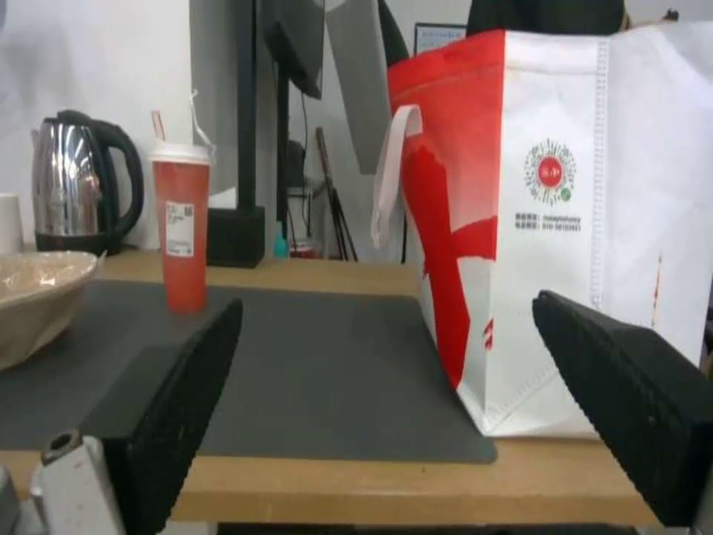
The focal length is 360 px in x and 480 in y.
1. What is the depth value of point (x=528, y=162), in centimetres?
33.1 centimetres
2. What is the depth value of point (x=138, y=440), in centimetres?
6.9 centimetres
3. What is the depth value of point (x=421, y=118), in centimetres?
38.1 centimetres
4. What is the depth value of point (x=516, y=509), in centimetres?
28.2 centimetres
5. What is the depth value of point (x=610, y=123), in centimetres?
32.4 centimetres
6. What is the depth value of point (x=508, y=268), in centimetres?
33.3 centimetres
